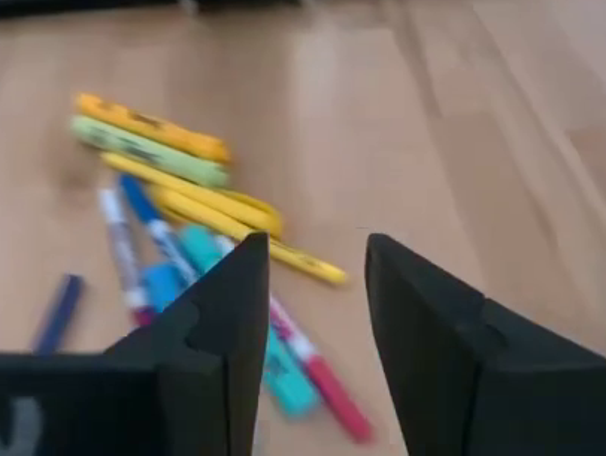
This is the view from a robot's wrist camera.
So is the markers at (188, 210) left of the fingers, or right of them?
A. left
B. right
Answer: A.
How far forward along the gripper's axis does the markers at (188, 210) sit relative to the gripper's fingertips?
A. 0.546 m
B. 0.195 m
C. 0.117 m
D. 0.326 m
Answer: B.
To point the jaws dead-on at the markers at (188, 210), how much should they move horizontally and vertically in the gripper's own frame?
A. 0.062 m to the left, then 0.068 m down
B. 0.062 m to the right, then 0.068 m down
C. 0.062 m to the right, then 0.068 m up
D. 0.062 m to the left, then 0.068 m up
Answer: A.
